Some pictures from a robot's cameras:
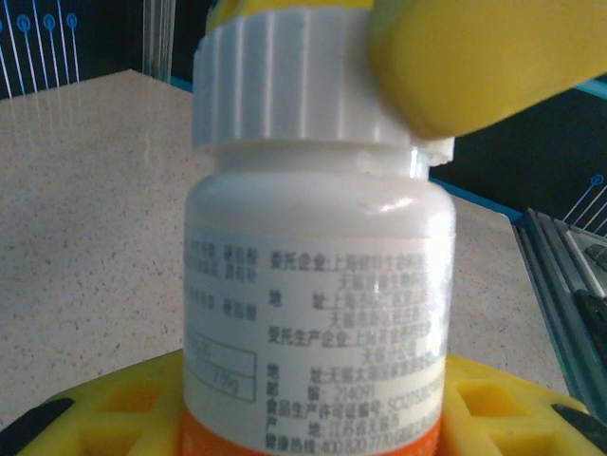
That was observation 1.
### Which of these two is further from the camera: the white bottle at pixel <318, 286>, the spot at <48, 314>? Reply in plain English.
the spot at <48, 314>

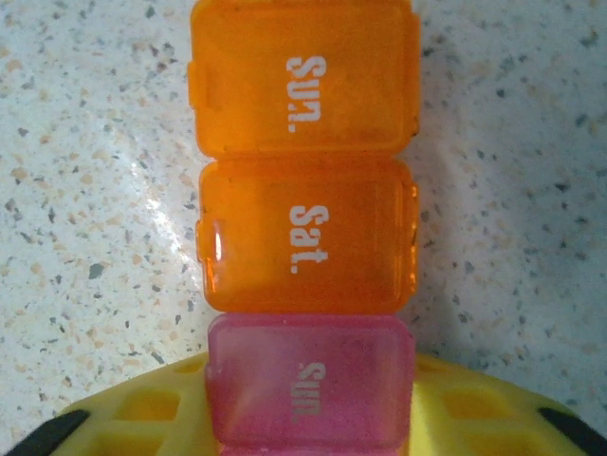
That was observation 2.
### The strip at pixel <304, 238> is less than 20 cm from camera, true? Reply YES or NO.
YES

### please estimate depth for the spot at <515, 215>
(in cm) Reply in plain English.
Roughly 8.7 cm.

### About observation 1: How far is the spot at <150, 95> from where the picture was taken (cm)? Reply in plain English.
That's 59.8 cm.

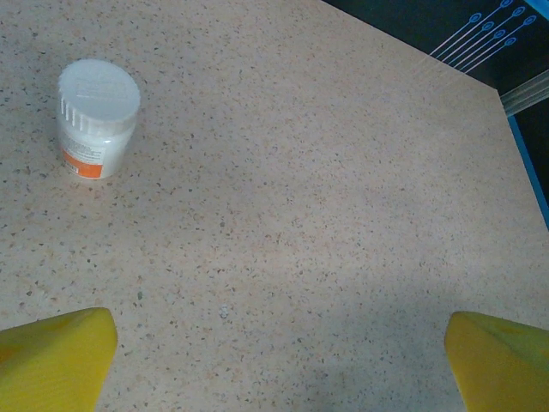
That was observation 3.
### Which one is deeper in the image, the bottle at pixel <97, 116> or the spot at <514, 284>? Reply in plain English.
That's the spot at <514, 284>.

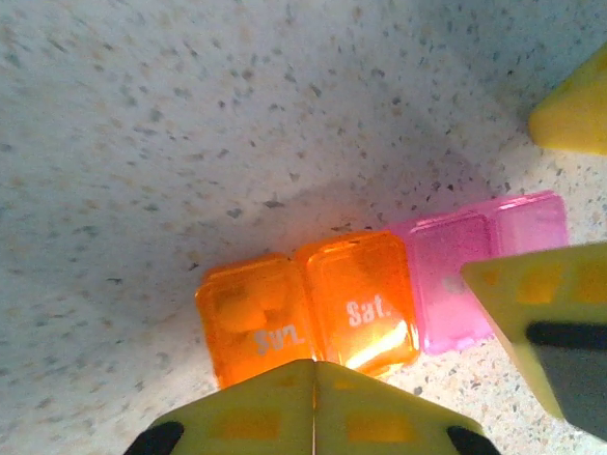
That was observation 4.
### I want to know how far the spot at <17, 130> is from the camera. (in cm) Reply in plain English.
Depth: 10.6 cm.

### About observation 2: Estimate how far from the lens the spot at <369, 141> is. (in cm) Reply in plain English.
It's 7.1 cm away.

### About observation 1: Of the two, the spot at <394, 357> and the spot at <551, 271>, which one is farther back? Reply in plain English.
The farther one is the spot at <551, 271>.

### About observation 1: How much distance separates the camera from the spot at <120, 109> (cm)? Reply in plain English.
Around 53.0 cm.

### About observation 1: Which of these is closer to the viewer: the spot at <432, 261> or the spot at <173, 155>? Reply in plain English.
The spot at <432, 261> is in front.

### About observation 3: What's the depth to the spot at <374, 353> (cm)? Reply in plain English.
32.0 cm or so.

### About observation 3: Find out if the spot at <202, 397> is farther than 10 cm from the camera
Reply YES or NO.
YES

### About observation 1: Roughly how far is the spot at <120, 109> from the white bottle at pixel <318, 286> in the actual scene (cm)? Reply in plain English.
Somewhere around 58.0 cm.

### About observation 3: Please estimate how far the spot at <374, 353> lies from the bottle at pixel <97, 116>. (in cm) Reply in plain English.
Around 30.5 cm, point to point.

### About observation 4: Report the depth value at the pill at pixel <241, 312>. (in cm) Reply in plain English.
The pill at pixel <241, 312> sits about 10.2 cm away.

